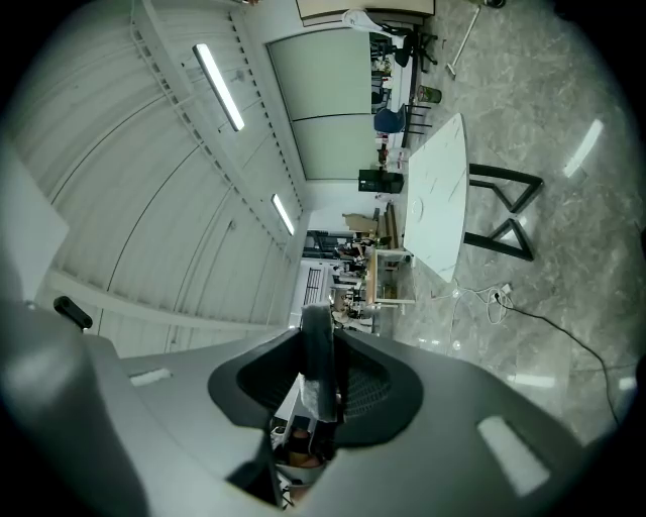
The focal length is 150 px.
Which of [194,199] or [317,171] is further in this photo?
[317,171]

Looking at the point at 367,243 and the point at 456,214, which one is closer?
the point at 456,214

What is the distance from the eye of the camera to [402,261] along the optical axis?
295.4 cm

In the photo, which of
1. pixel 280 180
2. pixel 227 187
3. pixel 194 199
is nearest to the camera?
pixel 194 199

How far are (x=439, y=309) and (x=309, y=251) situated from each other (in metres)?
5.771

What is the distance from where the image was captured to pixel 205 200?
160.0cm

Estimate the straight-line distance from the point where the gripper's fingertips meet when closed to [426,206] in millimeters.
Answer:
989

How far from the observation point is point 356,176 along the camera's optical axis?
405.3cm

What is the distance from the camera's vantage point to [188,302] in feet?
4.735

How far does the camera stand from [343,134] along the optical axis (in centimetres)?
306.7

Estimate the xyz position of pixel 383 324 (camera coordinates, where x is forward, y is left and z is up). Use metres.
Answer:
(3.642, -1.678, -1.819)

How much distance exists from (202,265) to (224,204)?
35.82 inches

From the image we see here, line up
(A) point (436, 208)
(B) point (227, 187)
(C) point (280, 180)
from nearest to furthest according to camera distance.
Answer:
(A) point (436, 208), (B) point (227, 187), (C) point (280, 180)

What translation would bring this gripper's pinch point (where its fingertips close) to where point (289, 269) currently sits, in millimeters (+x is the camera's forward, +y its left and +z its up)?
(4383, 899, -347)

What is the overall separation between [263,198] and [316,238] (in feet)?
13.508

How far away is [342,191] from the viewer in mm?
4454

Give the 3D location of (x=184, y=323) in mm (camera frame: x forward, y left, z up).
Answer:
(1181, 1392, -700)

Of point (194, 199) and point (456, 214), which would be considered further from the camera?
point (194, 199)

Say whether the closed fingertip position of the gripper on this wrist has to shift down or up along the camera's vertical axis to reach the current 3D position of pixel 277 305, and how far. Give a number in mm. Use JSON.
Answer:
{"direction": "down", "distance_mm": 1250}

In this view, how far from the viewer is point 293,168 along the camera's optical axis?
3.853m

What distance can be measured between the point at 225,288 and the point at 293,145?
138.51 inches

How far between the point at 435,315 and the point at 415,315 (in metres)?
0.670

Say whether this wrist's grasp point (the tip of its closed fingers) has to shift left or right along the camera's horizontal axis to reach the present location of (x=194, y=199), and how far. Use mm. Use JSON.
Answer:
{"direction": "left", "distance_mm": 1468}

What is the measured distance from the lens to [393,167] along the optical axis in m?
2.908

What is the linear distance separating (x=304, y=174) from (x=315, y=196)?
817 mm

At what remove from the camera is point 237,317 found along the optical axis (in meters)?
2.339

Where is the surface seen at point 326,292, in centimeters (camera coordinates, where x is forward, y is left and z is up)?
(627.3, -29.7, -153.7)
